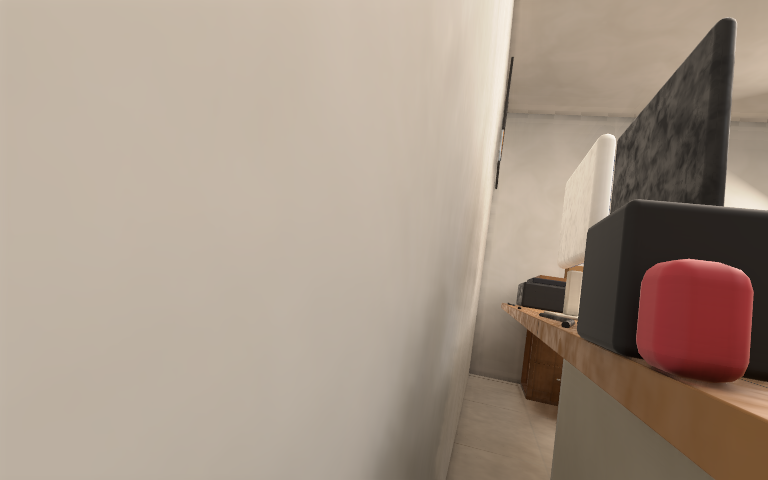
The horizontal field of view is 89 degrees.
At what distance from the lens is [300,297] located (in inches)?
5.58

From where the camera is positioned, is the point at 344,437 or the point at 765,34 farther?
the point at 765,34

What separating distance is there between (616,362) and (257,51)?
0.440 meters

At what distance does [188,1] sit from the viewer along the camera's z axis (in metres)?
0.078

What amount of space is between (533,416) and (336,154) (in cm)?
307.2

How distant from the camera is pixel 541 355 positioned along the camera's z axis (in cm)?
320.0

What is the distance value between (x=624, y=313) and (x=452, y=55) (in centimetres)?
31.1

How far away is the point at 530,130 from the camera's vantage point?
4041 mm

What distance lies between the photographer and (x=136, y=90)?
7.0 centimetres

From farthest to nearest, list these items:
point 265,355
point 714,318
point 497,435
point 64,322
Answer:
point 497,435 > point 714,318 > point 265,355 > point 64,322

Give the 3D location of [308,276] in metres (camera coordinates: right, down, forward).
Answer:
(-0.028, 0.014, 0.146)

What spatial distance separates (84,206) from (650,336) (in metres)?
0.361

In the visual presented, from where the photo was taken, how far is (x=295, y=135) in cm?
12.4

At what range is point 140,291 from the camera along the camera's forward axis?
0.249 feet

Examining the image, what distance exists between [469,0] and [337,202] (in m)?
0.436

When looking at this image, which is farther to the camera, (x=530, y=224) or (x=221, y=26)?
(x=530, y=224)

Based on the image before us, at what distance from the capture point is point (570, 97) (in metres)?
3.635

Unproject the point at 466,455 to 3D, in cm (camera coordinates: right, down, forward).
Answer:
(40.1, 104.7, 190.9)

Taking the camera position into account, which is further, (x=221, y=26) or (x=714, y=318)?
(x=714, y=318)

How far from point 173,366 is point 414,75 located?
233mm

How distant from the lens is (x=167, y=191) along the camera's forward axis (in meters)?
0.079

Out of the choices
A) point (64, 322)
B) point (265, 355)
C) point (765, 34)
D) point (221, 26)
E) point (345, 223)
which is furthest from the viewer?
point (765, 34)

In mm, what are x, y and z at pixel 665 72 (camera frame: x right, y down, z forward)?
(2188, -1302, 3056)
